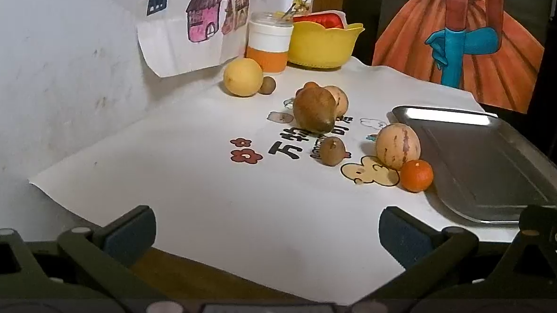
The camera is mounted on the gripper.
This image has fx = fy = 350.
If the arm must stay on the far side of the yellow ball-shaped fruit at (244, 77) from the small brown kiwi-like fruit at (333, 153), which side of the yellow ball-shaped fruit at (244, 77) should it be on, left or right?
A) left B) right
A)
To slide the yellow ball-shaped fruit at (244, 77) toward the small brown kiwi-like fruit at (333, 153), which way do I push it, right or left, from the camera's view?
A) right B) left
A)
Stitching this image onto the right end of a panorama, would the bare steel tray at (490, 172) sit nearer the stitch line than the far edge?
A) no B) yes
A)
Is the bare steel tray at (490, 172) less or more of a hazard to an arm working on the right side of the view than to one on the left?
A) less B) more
B)
